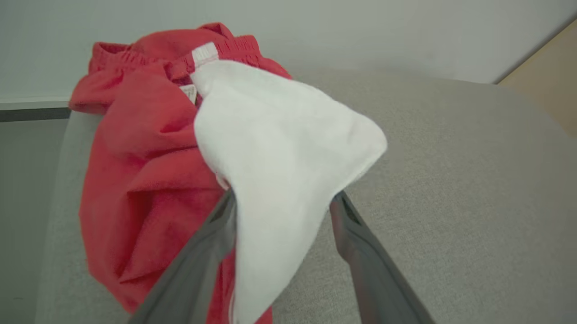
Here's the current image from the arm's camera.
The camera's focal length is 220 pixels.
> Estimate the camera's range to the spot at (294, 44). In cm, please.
50.0 cm
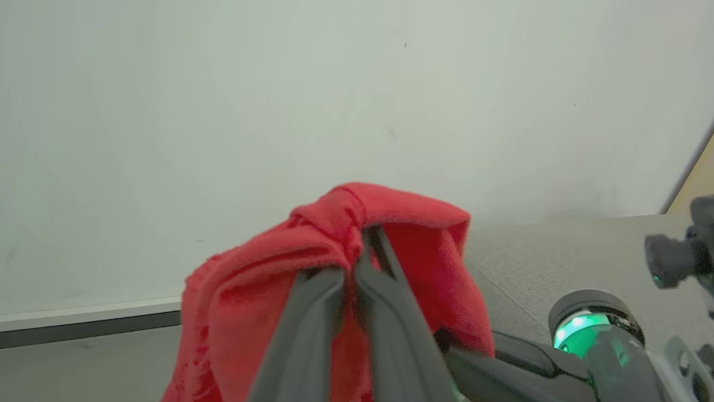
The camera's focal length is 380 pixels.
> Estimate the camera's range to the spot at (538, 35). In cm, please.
79.6 cm
